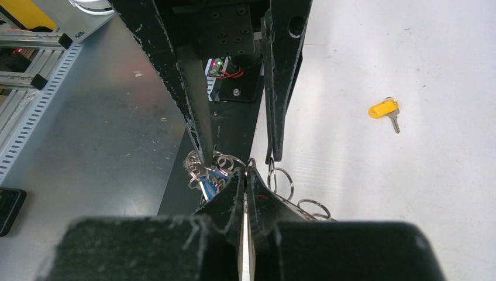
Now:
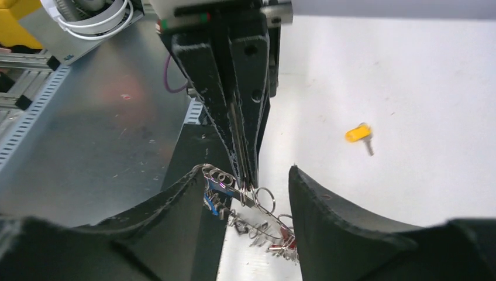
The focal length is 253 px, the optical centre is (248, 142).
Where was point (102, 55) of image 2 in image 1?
[113, 31]
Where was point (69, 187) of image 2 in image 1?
[84, 166]
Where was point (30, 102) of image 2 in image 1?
[46, 81]
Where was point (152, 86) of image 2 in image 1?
hidden
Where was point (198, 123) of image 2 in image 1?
[210, 99]
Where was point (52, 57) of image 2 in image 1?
[64, 34]
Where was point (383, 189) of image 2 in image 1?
[410, 169]
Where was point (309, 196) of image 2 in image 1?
on the gripper
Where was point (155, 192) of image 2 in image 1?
[167, 171]
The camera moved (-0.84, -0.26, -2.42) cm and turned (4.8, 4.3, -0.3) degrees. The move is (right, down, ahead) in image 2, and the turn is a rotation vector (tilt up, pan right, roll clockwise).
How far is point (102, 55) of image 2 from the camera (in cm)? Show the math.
Match in image 1: (113, 31)
Lens distortion: small
Without the rotation = (113, 31) rotated by (-4.8, -4.3, 0.3) degrees = (93, 51)
Parallax in x = 93 − 102 = -9 px, too small to triangulate
Estimated depth ≈ 62.9 cm
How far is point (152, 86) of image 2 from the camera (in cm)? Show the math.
Match in image 1: hidden, so can't triangulate
Estimated depth ≈ 56.2 cm
